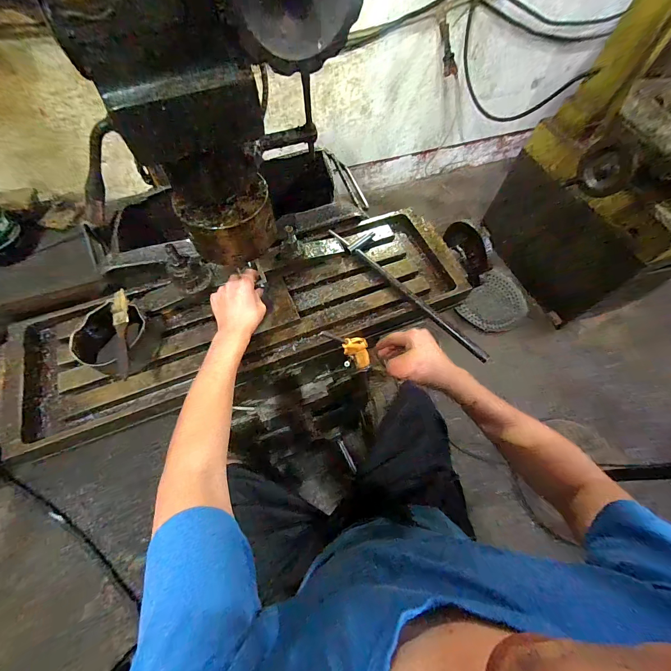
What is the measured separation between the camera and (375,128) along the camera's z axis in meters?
1.685

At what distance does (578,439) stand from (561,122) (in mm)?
1432

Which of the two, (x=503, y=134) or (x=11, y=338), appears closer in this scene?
(x=11, y=338)

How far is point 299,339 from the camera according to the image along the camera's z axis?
22.28 inches

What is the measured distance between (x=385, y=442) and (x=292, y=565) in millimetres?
277

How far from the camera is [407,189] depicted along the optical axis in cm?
208.6

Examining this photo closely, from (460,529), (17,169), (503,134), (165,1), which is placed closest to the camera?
(165,1)

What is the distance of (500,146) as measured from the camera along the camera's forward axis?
2073mm

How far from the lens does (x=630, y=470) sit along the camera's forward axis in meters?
1.059

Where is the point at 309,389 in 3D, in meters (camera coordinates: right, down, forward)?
(-0.057, 0.117, 0.688)

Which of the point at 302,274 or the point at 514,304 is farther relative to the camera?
the point at 514,304

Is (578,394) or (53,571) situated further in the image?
(578,394)

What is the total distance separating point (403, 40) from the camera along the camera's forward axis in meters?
1.369

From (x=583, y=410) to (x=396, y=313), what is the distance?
1.461 m

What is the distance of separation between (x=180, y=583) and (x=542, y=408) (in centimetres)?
193.4

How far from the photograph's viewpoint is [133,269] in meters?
0.633

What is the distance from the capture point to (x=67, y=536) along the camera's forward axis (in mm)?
1187

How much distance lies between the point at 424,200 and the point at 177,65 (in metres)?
2.070

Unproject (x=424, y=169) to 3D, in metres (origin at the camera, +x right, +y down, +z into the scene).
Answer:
(0.571, -1.061, 2.026)

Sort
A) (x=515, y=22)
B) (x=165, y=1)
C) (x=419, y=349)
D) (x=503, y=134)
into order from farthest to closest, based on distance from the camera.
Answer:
(x=503, y=134)
(x=515, y=22)
(x=419, y=349)
(x=165, y=1)

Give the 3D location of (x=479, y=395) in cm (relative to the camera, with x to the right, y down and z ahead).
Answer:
(19.0, 8.0, 42.0)

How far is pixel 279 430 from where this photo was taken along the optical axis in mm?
681

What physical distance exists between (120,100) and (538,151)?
176.1 cm
